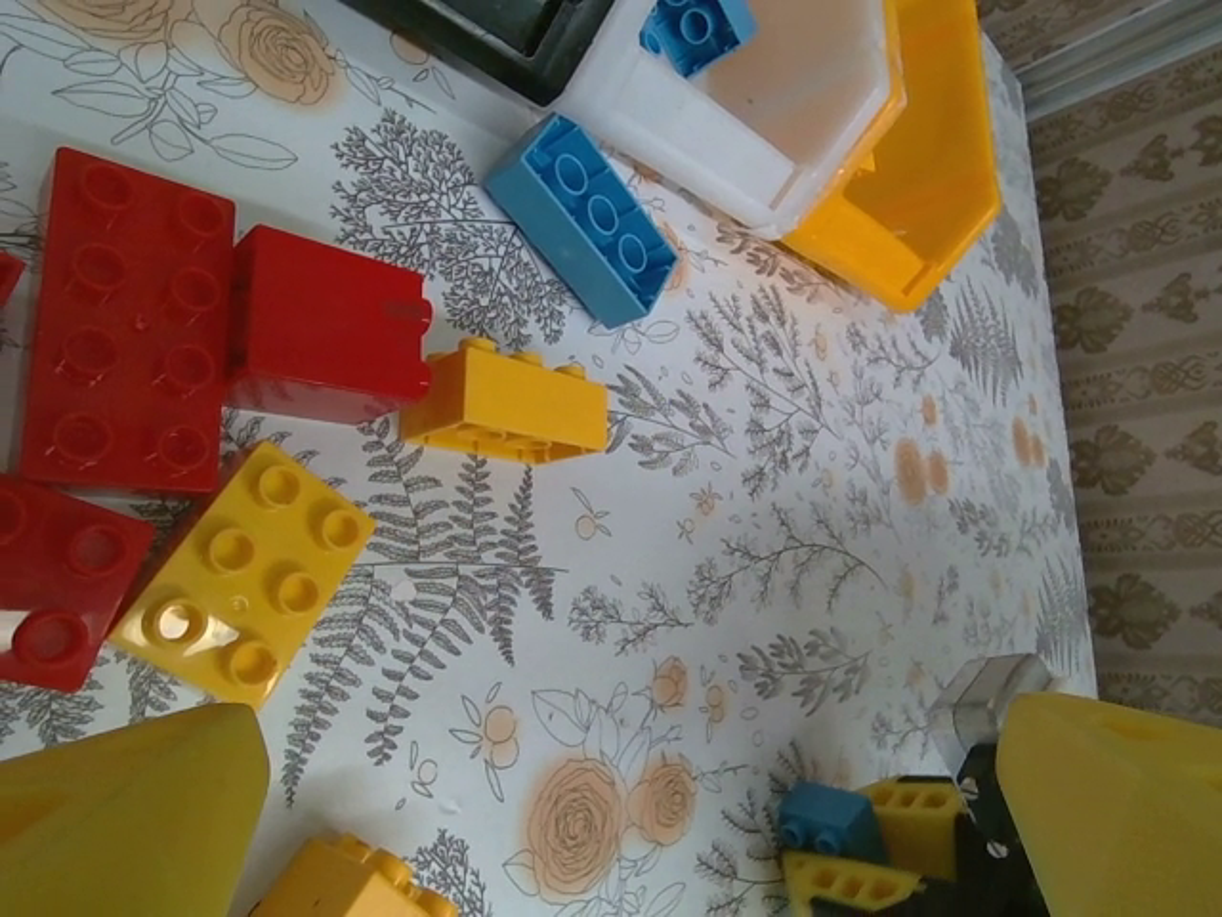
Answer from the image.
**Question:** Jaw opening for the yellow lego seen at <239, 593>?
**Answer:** 3.1 cm

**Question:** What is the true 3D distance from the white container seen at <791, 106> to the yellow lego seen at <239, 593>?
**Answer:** 27.0 cm

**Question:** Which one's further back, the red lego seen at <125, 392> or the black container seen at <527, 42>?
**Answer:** The black container

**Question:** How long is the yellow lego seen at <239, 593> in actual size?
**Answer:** 4.6 cm

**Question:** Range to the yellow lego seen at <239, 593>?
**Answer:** 14.8 cm

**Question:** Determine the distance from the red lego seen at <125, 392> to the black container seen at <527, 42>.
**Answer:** 14.1 cm

